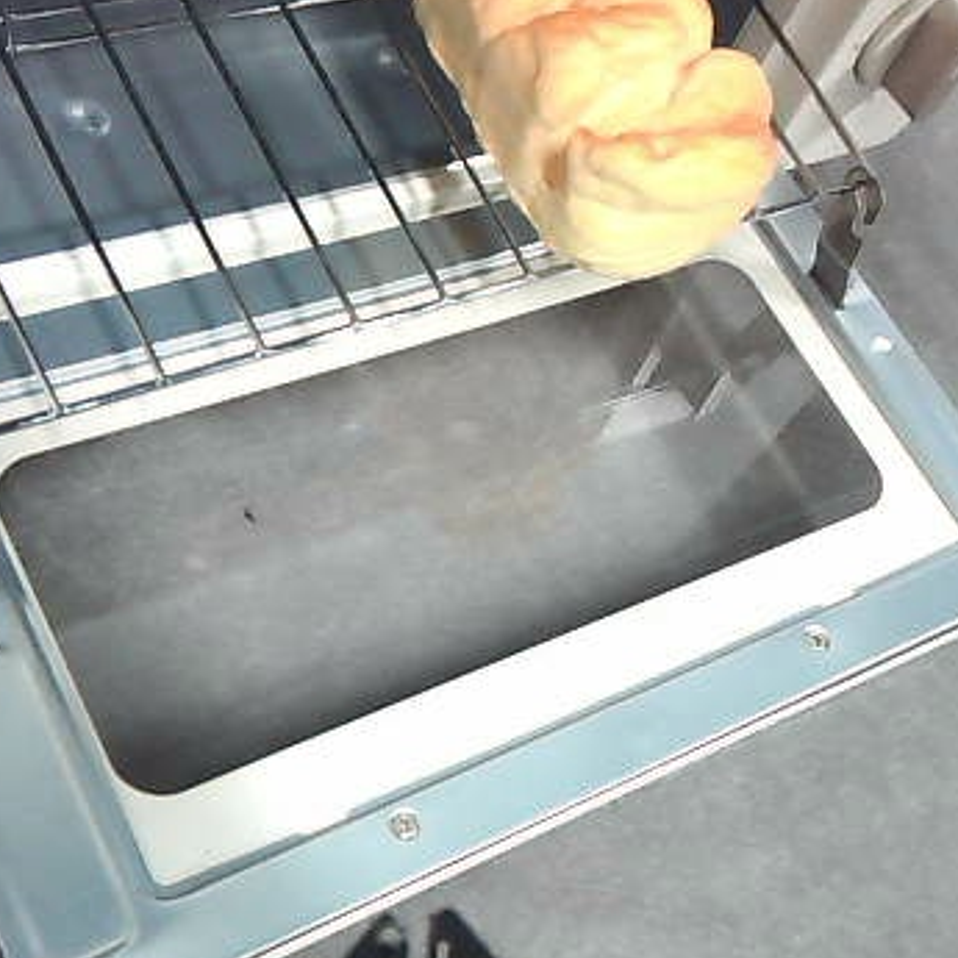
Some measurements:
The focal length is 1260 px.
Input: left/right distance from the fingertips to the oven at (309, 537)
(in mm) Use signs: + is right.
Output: -30
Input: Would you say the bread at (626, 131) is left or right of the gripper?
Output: right
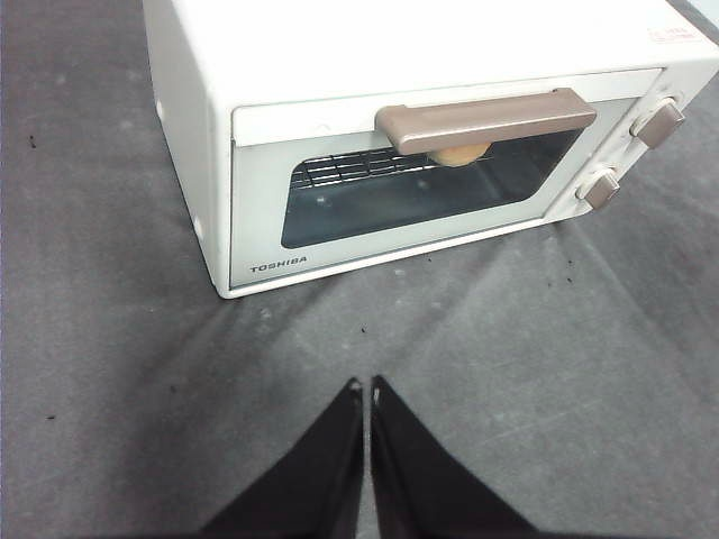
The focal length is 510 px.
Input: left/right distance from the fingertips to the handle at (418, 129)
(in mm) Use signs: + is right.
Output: +26
